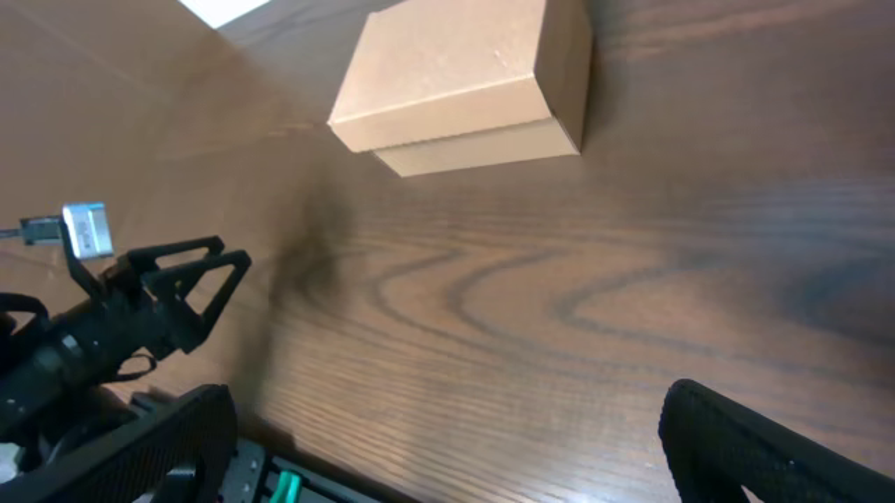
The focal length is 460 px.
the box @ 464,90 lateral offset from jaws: 14 mm to the right
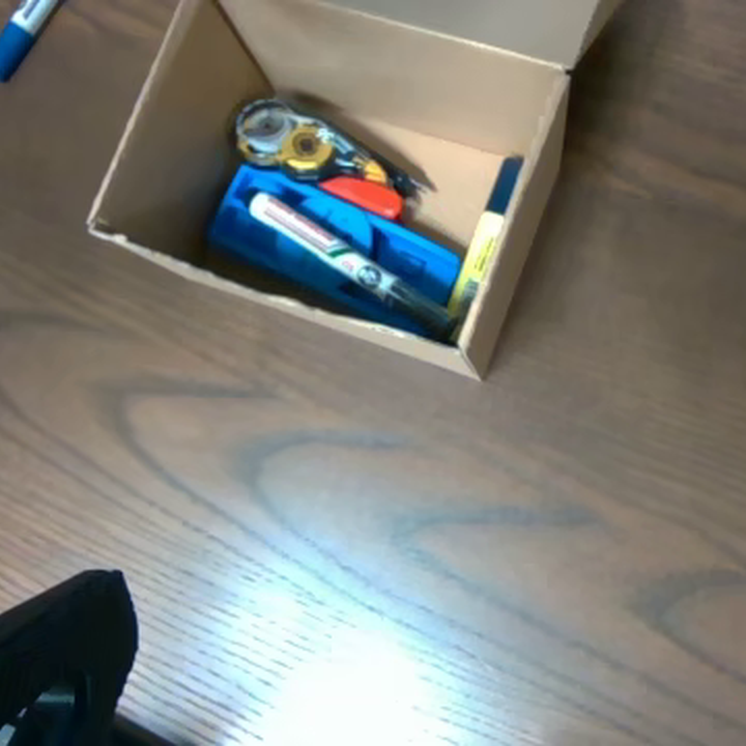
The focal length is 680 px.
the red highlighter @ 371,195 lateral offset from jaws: 41 mm to the left
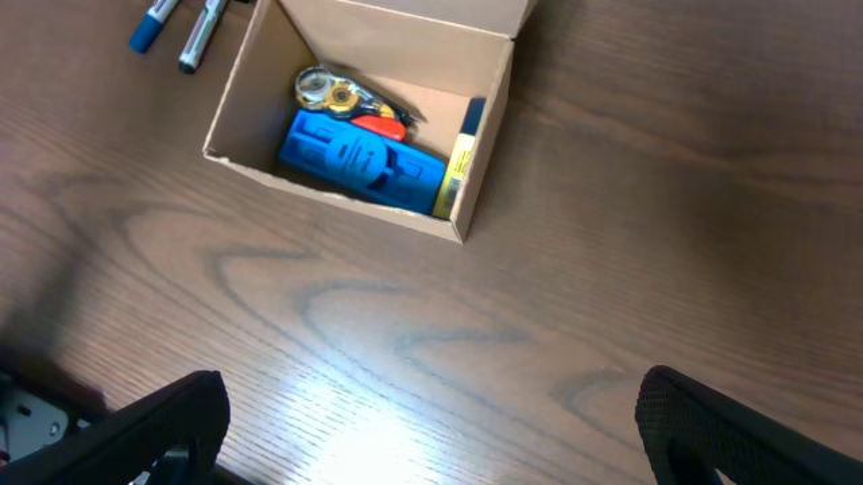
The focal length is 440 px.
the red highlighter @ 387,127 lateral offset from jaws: 37 mm to the left
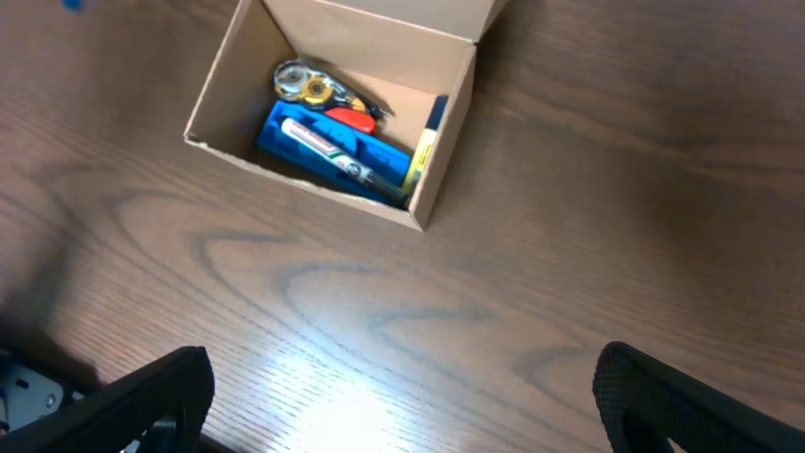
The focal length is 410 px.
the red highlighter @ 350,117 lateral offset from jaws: 47 mm to the left
